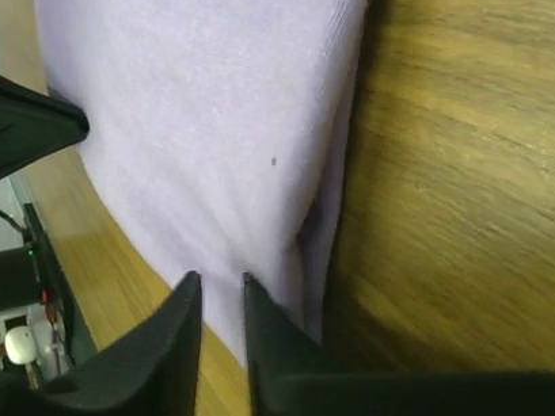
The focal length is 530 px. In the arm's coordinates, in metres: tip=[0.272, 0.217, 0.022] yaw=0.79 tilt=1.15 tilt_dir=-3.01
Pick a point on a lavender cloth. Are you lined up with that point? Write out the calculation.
Lavender cloth: pixel (201, 6)
Going straight down, the gripper lands at: (259, 272)
Gap right in the image ≈ -0.014 m
Gap up in the image ≈ 0.074 m
Image right, in the arm's axes = (cos(yaw), sin(yaw)) = (cos(0.79), sin(0.79)) = (0.704, 0.710)
Image up, in the arm's axes = (-sin(yaw), cos(yaw)) = (-0.710, 0.704)
Move = gap right × image right + gap up × image up = -0.014 × (0.704, 0.710) + 0.074 × (-0.710, 0.704) = (-0.062, 0.042) m
New position = tip + move = (0.272, 0.217) + (-0.062, 0.042) = (0.210, 0.259) m
Length of the move = √((-0.062)² + 0.042²) = 0.075 m
Lined up (within 0.02 m)? 0.075 ≥ 0.02, so no
